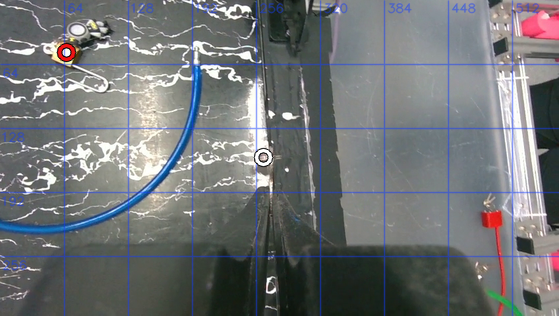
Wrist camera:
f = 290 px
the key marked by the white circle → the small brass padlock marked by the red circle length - 321 mm
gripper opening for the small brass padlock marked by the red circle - 36 mm
